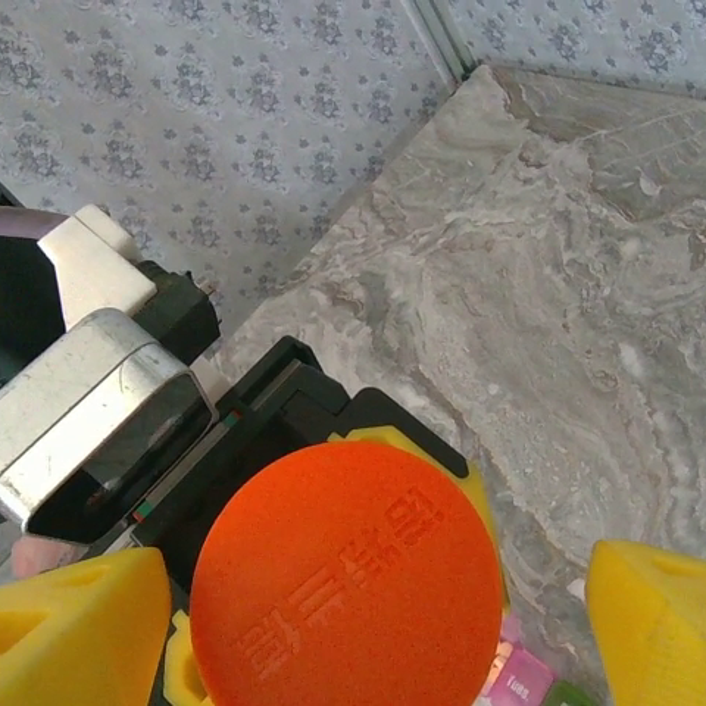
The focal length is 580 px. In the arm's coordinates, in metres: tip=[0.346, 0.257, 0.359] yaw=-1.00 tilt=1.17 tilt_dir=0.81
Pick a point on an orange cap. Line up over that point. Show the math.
Orange cap: pixel (346, 574)
Spot straight below the gripper: (377, 571)
Offset right in the image ~ -0.002 m
Offset up in the image ~ -0.002 m
Image right, in the arm's axes = (cos(yaw), sin(yaw)) = (cos(-1.00), sin(-1.00)) = (0.540, -0.841)
Image up, in the arm's axes = (-sin(yaw), cos(yaw)) = (0.841, 0.540)
Move = offset right * image right + offset up * image up = -0.002 * (0.540, -0.841) + (-0.002) * (0.841, 0.540) = (-0.003, 0.001) m
Target = tip + move = (0.346, 0.257) + (-0.003, 0.001) = (0.343, 0.258) m
Length of the move = sqrt((-0.003)**2 + 0.001**2) = 0.003 m
Already lined up (within 0.02 m)? 0.003 < 0.02, so yes
